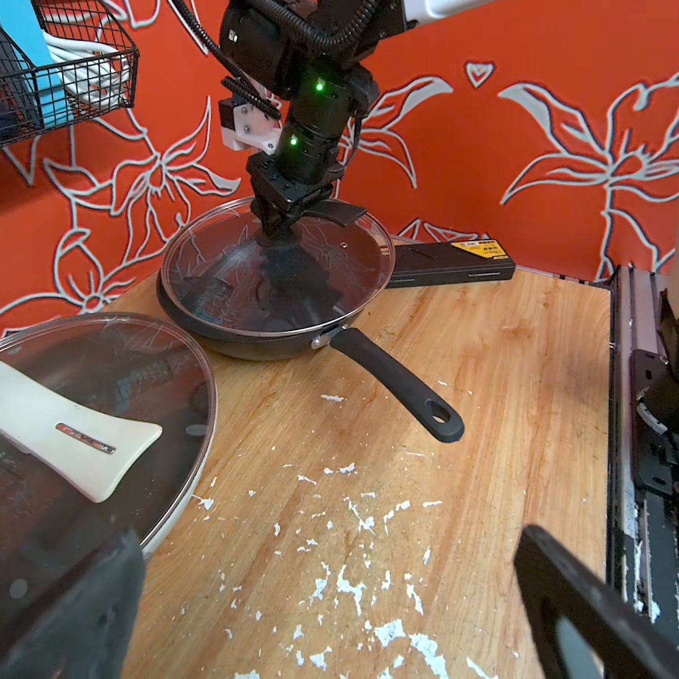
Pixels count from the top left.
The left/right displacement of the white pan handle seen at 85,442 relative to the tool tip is 168mm left.
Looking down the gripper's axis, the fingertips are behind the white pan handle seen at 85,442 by 139mm.
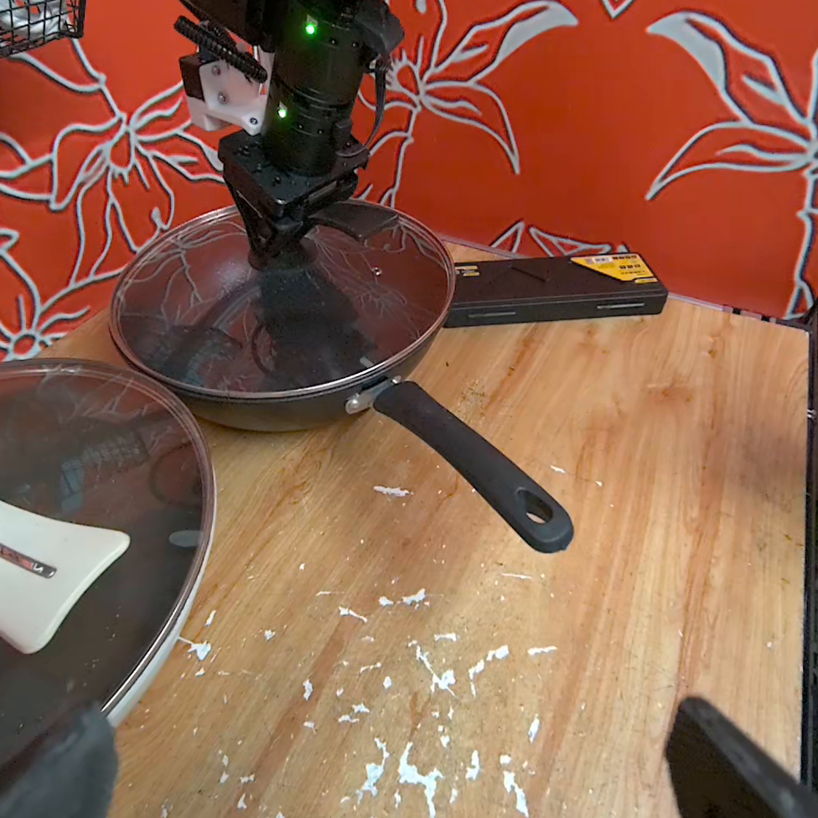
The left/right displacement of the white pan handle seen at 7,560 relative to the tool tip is 169mm left.
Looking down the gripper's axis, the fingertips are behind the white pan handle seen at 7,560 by 131mm.
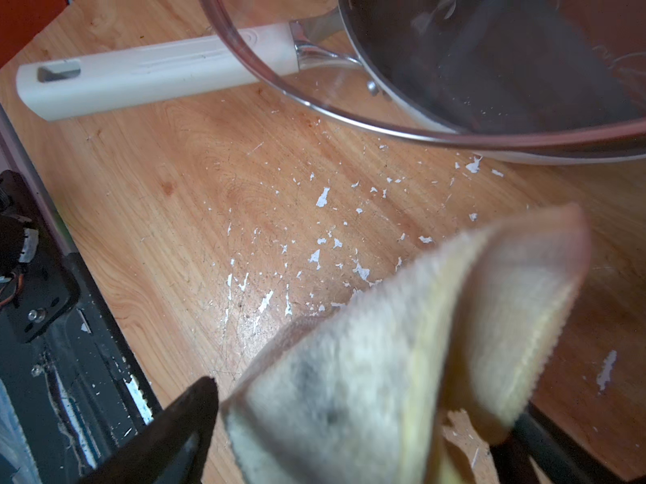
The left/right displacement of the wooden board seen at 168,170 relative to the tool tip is 204mm left.
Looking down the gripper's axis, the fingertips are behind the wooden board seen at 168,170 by 235mm.
